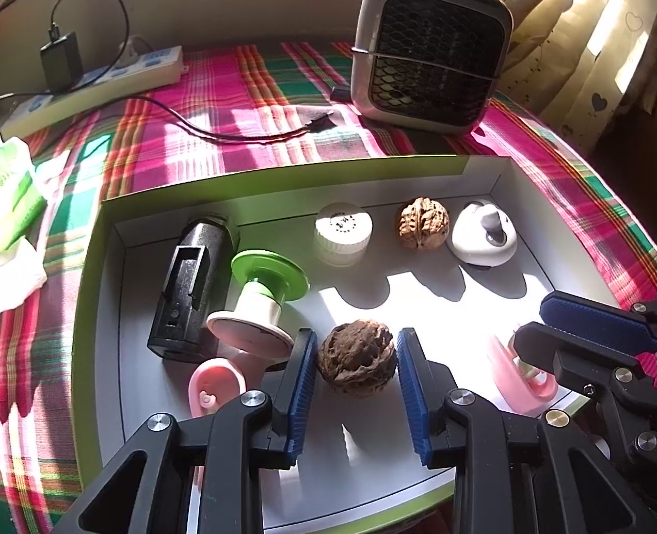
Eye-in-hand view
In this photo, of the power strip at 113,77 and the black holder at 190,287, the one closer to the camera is the black holder.
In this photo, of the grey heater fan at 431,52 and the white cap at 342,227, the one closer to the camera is the white cap.
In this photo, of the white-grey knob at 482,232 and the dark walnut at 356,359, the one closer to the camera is the dark walnut.
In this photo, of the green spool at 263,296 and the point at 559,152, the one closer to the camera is the green spool at 263,296.
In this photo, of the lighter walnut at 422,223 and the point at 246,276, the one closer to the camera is the point at 246,276.
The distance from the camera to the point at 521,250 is 17.3 centimeters.
